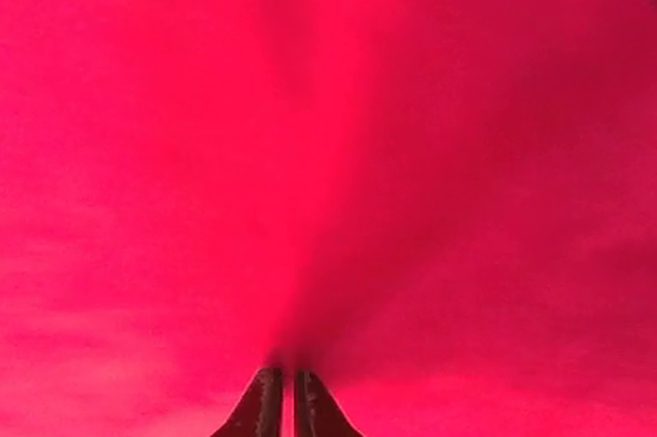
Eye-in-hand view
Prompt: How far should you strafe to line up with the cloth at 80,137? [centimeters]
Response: left 3.7 cm

